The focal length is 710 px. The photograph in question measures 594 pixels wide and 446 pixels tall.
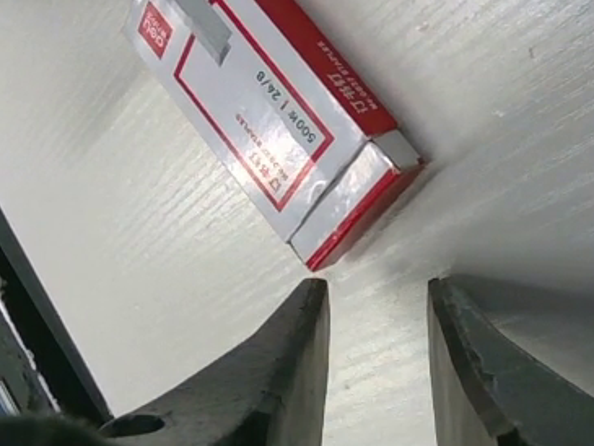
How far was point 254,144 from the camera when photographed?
0.159 metres

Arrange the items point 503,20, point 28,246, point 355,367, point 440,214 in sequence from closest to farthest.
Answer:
point 503,20 → point 440,214 → point 355,367 → point 28,246

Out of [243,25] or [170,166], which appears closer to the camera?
[243,25]

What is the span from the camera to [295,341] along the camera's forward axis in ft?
0.343

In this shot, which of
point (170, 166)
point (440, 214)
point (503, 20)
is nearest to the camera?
point (503, 20)

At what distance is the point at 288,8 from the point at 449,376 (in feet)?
0.282

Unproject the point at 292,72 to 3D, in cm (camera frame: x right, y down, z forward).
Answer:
(-0.1, -3.1, 14.5)

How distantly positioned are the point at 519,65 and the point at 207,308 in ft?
0.415

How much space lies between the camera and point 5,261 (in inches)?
12.51

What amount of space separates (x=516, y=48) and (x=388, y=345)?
0.079 m

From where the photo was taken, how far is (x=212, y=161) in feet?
0.622

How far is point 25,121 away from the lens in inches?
9.97

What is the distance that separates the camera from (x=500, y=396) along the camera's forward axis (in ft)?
0.267

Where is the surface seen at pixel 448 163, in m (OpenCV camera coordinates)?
(0.030, -0.012, 0.138)

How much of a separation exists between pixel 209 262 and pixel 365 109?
8.3 cm

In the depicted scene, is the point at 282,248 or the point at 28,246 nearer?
the point at 282,248

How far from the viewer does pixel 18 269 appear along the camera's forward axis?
12.28 inches

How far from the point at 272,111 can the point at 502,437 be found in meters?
0.100

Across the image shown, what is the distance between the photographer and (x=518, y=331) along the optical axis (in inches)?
5.50

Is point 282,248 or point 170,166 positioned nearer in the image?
point 282,248

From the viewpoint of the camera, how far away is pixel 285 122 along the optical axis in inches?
5.91

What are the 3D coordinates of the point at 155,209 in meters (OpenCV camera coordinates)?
(-0.041, -0.004, 0.216)

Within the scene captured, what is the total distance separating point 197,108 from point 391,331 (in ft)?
0.227
